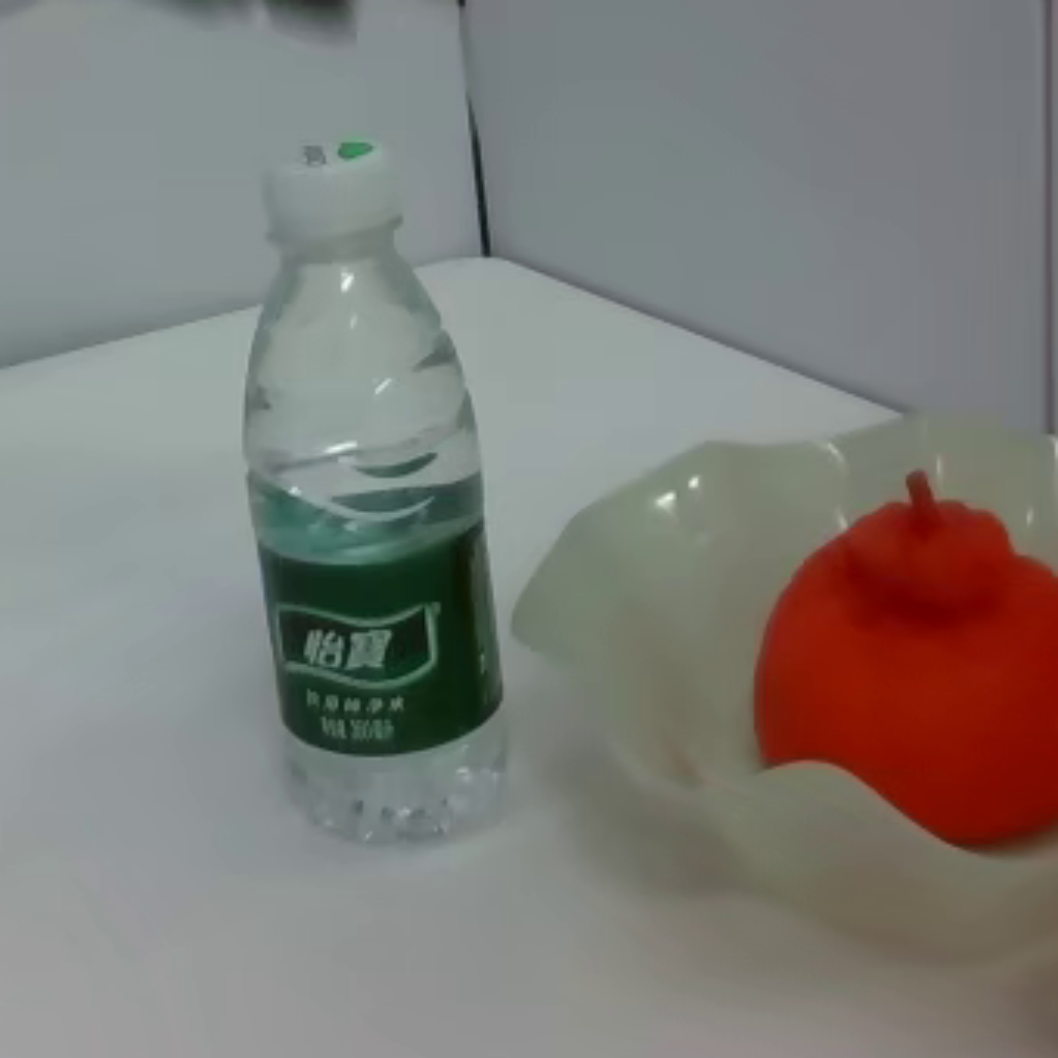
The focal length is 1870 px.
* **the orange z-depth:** 446 mm
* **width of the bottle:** 59 mm
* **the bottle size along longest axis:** 176 mm
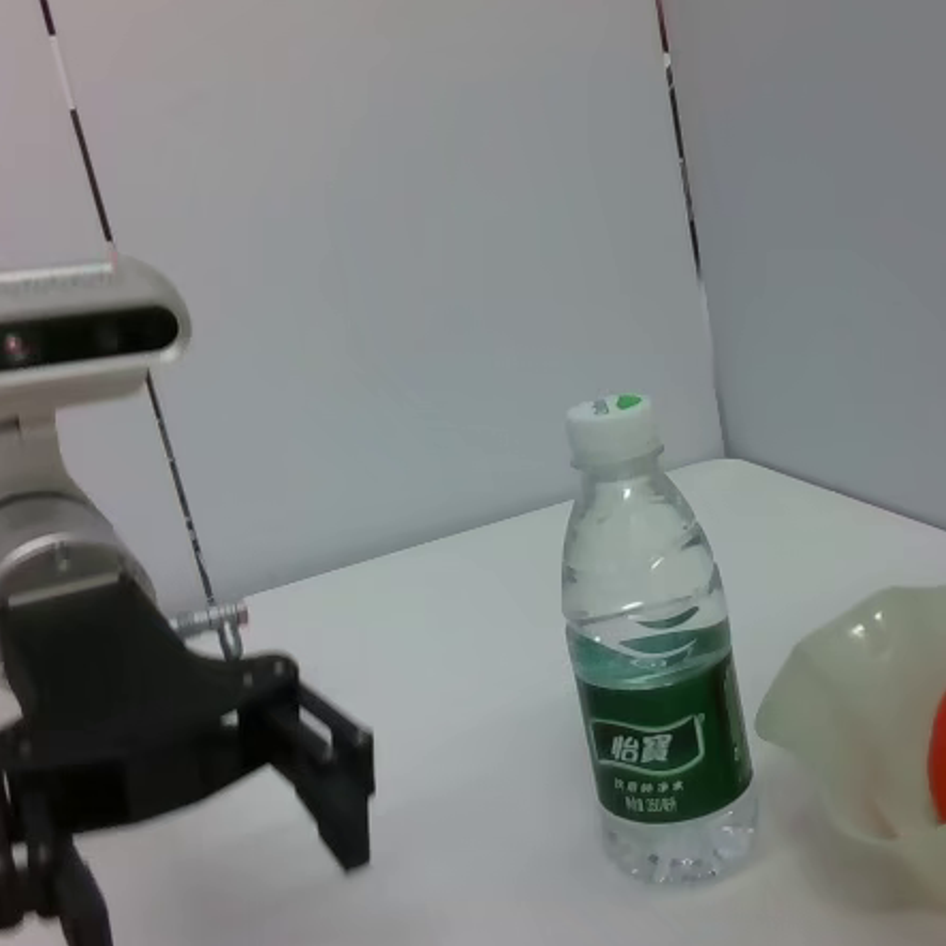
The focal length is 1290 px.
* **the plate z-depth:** 496 mm
